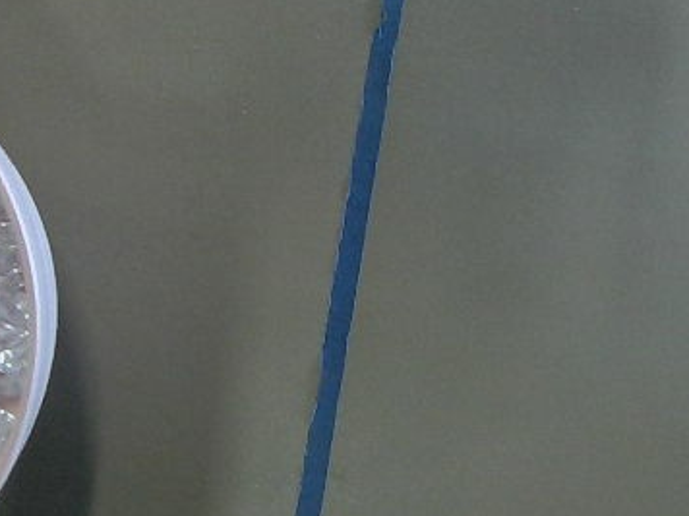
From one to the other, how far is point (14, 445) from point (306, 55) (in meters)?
0.182

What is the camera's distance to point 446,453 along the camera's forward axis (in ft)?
1.194

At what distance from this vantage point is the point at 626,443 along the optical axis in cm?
36.2

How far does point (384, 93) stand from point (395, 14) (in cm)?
3.2

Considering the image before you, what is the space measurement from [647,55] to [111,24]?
21.3 cm

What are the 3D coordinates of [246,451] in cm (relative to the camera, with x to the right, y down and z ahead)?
(-4.0, 7.8, 36.5)

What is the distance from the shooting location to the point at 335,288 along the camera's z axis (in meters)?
0.361

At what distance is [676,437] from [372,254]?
0.461 ft

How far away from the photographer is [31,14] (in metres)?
0.355

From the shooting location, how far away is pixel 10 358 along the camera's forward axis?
0.311 meters

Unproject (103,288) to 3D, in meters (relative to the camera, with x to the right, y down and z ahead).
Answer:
(-0.098, 0.013, 0.362)

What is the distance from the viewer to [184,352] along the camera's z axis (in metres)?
0.363

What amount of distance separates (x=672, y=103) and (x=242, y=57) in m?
0.171

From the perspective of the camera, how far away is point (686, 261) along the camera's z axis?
0.357m

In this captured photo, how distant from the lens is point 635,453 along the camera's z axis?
363mm

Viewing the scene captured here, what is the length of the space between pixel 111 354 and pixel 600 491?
20.4 cm

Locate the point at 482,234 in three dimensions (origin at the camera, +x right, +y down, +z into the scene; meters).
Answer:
(0.055, -0.009, 0.358)

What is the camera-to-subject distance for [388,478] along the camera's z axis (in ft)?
1.197
